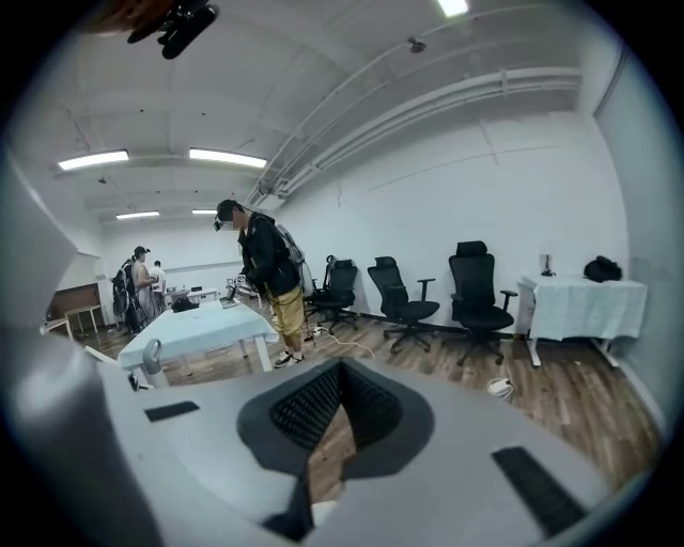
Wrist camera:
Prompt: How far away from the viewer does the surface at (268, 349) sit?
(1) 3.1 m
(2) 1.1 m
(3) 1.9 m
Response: (3) 1.9 m

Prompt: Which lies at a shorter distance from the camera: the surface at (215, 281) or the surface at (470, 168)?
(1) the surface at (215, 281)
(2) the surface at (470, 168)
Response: (2) the surface at (470, 168)

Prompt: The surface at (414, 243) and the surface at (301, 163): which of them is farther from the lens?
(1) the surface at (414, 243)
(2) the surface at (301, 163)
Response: (2) the surface at (301, 163)

